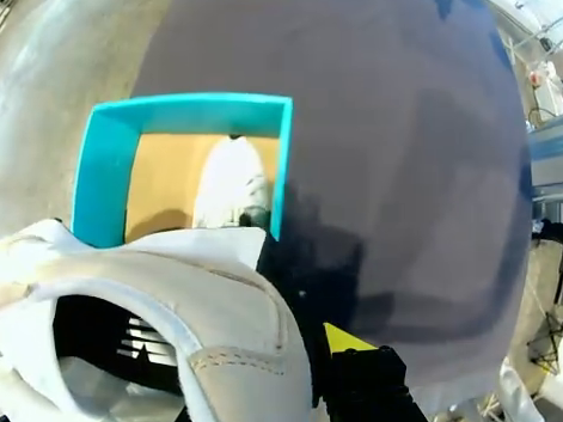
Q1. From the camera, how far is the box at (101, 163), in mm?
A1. roughly 319 mm

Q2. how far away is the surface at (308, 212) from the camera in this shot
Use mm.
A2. roughly 412 mm

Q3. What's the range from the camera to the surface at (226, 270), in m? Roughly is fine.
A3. roughly 0.09 m

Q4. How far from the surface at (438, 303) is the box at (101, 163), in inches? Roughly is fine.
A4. roughly 26 in

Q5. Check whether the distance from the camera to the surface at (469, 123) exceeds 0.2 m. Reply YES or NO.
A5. YES

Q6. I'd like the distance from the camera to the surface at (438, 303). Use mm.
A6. roughly 406 mm

